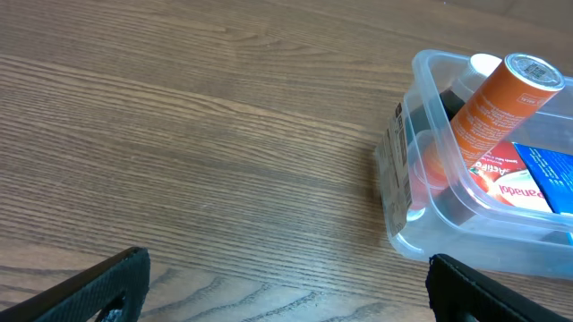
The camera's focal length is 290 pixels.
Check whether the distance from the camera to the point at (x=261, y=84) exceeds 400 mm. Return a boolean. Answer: False
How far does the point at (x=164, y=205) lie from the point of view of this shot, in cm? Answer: 20.9 cm
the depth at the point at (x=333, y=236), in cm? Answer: 22.0 cm
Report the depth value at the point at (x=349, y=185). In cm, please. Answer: 25.0 cm
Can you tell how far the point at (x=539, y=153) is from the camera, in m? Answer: 0.268 m
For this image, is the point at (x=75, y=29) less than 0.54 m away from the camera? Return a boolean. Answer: True
